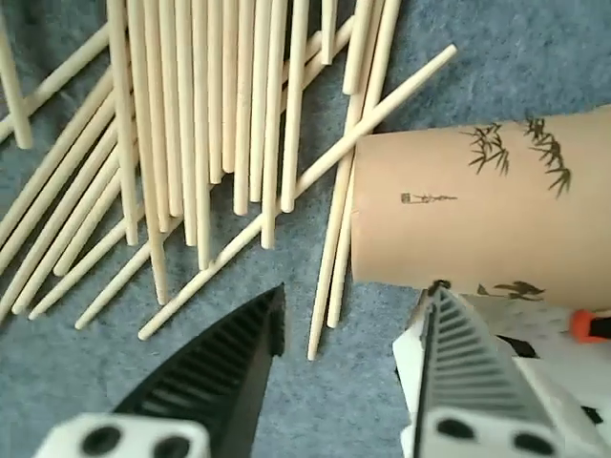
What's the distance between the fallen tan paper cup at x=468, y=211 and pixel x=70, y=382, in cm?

Approximately 23.3 centimetres.

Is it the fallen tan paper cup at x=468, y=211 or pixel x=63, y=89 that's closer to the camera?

The fallen tan paper cup at x=468, y=211 is the nearer one.

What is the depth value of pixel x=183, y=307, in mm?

Roughly 219 millimetres.

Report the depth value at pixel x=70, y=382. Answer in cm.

Its depth is about 24.4 centimetres.

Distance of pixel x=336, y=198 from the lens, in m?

0.186 metres.

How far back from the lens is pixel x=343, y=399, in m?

Roughly 0.241 metres.

